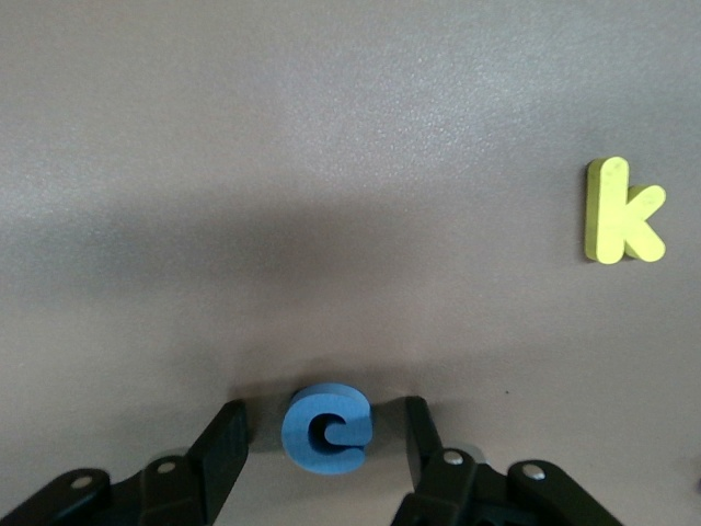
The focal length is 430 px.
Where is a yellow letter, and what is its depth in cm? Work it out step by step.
Pixel: (619, 210)
Edge pixels: (624, 252), (626, 160)
Apparent span = √((626 − 624)² + (252 − 160)²) = 92 px
Real span ≈ 3.0 cm
Distance from the camera = focal length × real span / apparent span = 430 × 3.0 / 92 = 14.0 cm
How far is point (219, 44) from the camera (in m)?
0.127
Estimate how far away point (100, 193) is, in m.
0.135
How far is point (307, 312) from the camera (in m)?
0.144
